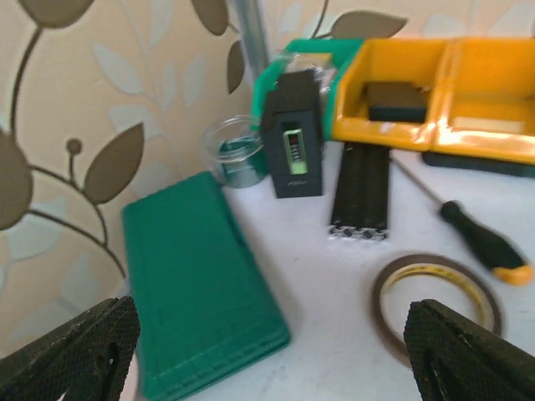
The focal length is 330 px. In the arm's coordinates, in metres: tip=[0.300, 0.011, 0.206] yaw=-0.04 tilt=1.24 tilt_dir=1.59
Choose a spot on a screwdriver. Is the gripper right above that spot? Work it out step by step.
Screwdriver: pixel (481, 238)
Going straight down, the gripper lands: below the picture
Offset right in the picture ≈ 0.158 m
Offset up in the picture ≈ 0.140 m
Picture right, in the arm's axes = (cos(yaw), sin(yaw)) = (cos(-0.04), sin(-0.04)) = (0.999, -0.040)
Picture up, in the arm's axes = (-sin(yaw), cos(yaw)) = (0.040, 0.999)
Move = offset right × picture right + offset up × picture up = 0.158 × (0.999, -0.040) + 0.140 × (0.040, 0.999) = (0.163, 0.134) m
Target = tip + move = (0.300, 0.011) + (0.163, 0.134) = (0.463, 0.145) m
Distance to move = √(0.163² + 0.134²) = 0.211 m
Lined up (within 0.02 m)? 0.211 ≥ 0.02, so no
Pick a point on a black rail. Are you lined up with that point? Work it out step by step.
Black rail: pixel (361, 188)
Going straight down, the gripper lands: below the picture
Offset right in the picture ≈ 0.069 m
Offset up in the picture ≈ 0.230 m
Picture right, in the arm's axes = (cos(yaw), sin(yaw)) = (cos(-0.04), sin(-0.04)) = (0.999, -0.040)
Picture up, in the arm's axes = (-sin(yaw), cos(yaw)) = (0.040, 0.999)
Move = offset right × picture right + offset up × picture up = 0.069 × (0.999, -0.040) + 0.230 × (0.040, 0.999) = (0.078, 0.227) m
Target = tip + move = (0.300, 0.011) + (0.078, 0.227) = (0.378, 0.238) m
Distance to move = √(0.078² + 0.227²) = 0.240 m
Lined up (within 0.02 m)? 0.240 ≥ 0.02, so no
